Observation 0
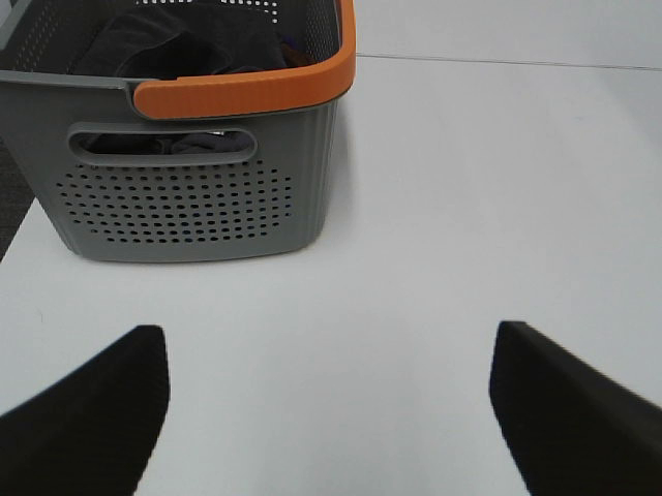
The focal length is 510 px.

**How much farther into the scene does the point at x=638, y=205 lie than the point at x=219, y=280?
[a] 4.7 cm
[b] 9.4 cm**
b

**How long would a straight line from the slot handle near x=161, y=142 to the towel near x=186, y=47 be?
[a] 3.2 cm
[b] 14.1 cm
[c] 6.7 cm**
b

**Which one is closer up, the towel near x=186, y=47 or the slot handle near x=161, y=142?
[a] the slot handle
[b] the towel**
a

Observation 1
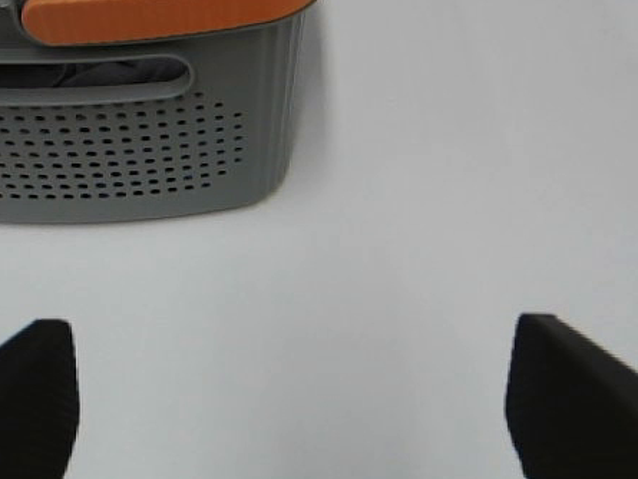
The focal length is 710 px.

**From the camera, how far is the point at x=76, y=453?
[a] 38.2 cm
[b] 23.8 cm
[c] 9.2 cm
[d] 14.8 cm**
a

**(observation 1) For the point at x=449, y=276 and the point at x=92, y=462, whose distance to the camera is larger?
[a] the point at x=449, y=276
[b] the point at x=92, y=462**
a

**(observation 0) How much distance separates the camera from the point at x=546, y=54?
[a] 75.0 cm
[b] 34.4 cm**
a

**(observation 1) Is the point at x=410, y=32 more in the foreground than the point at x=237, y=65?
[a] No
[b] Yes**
a

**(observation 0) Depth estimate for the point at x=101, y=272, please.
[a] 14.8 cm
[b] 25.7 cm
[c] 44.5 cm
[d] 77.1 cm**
c

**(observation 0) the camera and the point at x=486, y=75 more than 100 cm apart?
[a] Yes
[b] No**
b

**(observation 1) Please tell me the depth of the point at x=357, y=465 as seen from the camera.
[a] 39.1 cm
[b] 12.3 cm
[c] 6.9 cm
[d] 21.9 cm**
a

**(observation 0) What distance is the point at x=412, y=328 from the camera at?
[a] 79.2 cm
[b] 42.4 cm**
b

